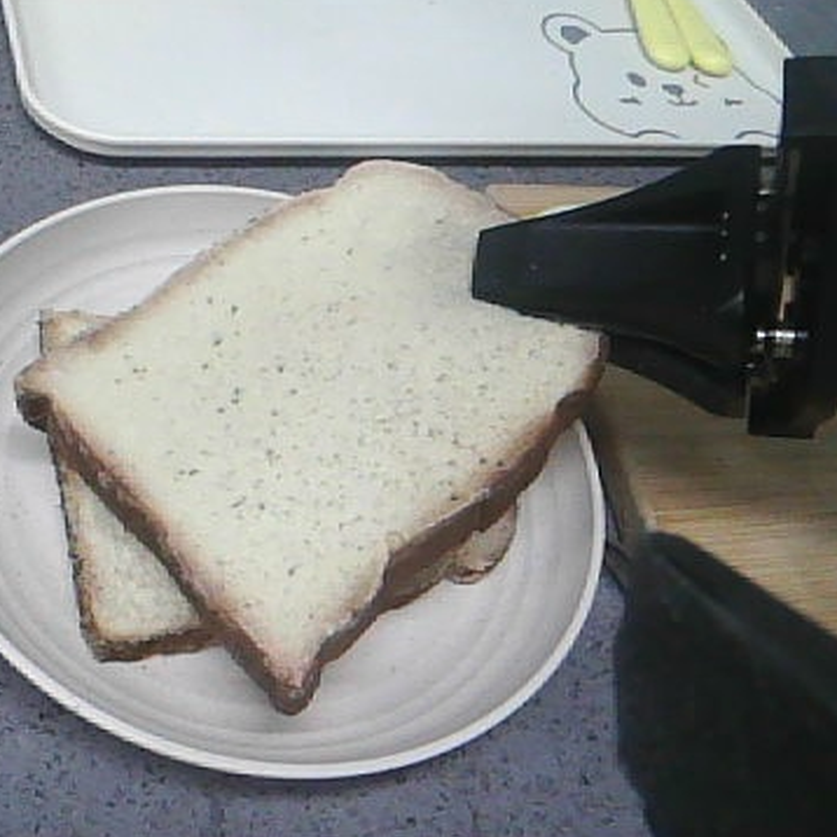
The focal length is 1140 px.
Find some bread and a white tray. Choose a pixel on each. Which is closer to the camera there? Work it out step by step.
Bread: pixel (321, 412), depth ≈ 30.0 cm
White tray: pixel (377, 24), depth ≈ 53.5 cm
Depths: 30.0 < 53.5
Answer: bread
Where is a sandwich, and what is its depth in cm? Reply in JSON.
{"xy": [122, 588], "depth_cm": 29.0}
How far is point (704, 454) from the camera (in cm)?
37.5
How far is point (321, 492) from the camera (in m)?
0.29
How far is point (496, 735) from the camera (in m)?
0.31
